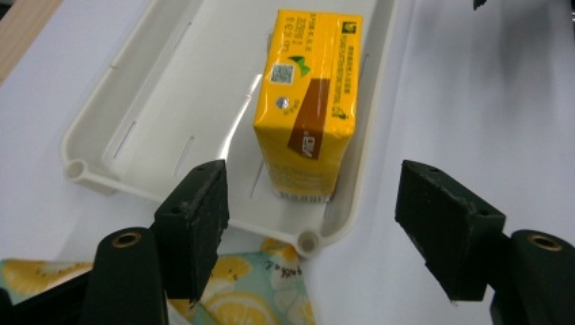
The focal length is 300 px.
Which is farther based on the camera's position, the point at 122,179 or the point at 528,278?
the point at 122,179

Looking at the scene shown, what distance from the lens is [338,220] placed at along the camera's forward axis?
0.621 ft

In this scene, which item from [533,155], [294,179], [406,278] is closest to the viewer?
[294,179]

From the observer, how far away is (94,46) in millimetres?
289

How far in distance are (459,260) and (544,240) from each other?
0.018 m

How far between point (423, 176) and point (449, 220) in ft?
0.051

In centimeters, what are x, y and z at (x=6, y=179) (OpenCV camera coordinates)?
(-23.2, 1.4, 24.0)

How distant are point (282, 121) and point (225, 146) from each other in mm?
125

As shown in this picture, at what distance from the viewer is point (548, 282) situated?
5.3cm

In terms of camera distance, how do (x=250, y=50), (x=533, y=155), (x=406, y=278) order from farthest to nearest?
(x=250, y=50)
(x=533, y=155)
(x=406, y=278)

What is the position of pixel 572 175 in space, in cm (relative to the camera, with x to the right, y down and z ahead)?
(20.4, 0.9, 20.9)

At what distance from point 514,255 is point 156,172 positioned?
22.6cm

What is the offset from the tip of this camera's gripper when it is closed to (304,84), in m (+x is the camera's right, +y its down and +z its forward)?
(-0.002, -0.040, 0.011)

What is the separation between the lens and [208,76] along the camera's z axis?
10.30 inches

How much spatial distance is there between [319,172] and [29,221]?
232 mm

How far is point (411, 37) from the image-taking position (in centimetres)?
26.3

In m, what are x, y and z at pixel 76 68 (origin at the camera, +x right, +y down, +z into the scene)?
(-0.203, -0.091, 0.280)

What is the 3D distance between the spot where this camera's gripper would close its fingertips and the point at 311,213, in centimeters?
10.1

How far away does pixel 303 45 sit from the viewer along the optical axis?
13.2cm

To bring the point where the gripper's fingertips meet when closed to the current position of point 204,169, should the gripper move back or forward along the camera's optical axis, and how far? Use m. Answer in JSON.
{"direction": "back", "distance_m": 0.023}

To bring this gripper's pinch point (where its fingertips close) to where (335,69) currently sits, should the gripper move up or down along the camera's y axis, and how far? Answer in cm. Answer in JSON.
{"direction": "up", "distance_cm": 4.8}

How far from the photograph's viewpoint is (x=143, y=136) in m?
0.243

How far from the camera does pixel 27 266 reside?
0.137m

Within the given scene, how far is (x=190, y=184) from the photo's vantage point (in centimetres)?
8.2

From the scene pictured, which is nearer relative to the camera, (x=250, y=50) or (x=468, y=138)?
(x=468, y=138)

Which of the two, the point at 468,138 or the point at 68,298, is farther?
the point at 468,138

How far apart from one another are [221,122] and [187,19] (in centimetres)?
12.3
